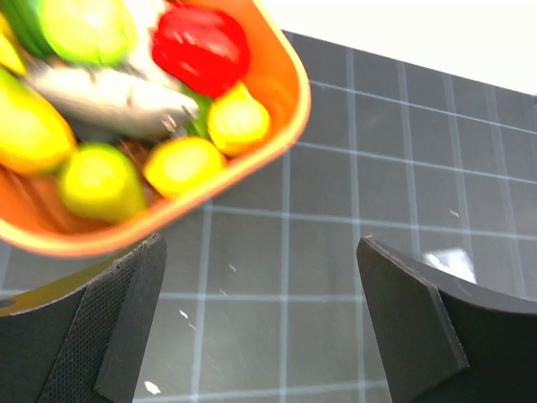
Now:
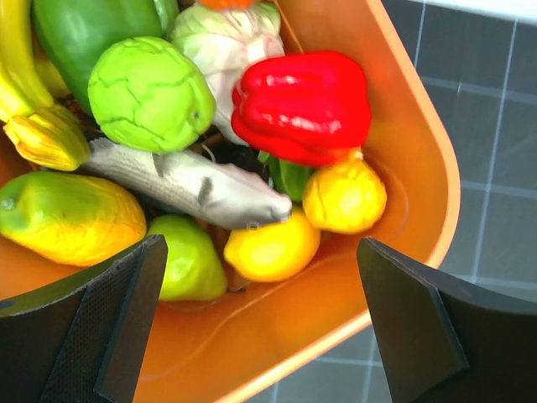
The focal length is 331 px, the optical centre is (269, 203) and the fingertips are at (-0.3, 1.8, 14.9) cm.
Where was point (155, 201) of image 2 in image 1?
[85, 127]
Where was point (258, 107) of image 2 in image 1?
[170, 32]
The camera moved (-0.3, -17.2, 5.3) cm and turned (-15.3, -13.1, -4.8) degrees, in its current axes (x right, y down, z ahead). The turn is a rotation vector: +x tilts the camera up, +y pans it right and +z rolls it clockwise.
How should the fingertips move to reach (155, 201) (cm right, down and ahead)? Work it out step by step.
In image 1: (85, 127)
Lens distortion: small
With the camera's turn undone = (85, 127) rotated by (15.3, 13.1, 4.8) degrees = (172, 25)
Parallax in y = 25 - 201 = -176 px
Pixels from centre = 25 - 203 = -178 px
Depth = (focal length · move down - pixels from centre · move ahead) / parallax = (331 · (-17.2) - (-178) · 5.3) / (-176) = (-5693.2 - (-943.4)) / (-176) = -4749.8 / (-176) = 27.0 cm
Right of the camera = (x - centre x) · depth / focal length = (155 - 269) · 27.0 / 331 = -9.3 cm
Down from the camera = (y - centre y) · depth / focal length = (201 - 203) · 27.0 / 331 = -0.2 cm
Offset = (right, down, depth) - fingertips = (-9.3, -0.2, 27.0) - (-0.3, 1.8, 14.9) = (-9.0, -2.0, 12.1) cm
Is that point where the fingertips would close? no
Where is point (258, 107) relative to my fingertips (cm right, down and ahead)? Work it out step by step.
In image 1: (170, 32)
Lens distortion: small
With the camera's turn undone = (170, 32) rotated by (15.3, 13.1, 4.8) degrees = (258, -97)
Parallax in y = -97 - 107 = -204 px
Pixels from centre = -97 - 203 = -300 px
Depth = (focal length · move down - pixels from centre · move ahead) / parallax = (331 · (-17.2) - (-300) · 5.3) / (-204) = (-5693.2 - (-1590)) / (-204) = -4103.2 / (-204) = 20.1 cm
Right of the camera = (x - centre x) · depth / focal length = (258 - 269) · 20.1 / 331 = -0.7 cm
Down from the camera = (y - centre y) · depth / focal length = (107 - 203) · 20.1 / 331 = -5.8 cm
Offset = (right, down, depth) - fingertips = (-0.7, -5.8, 20.1) - (-0.3, 1.8, 14.9) = (-0.4, -7.6, 5.2) cm
Is that point where the fingertips would close? no
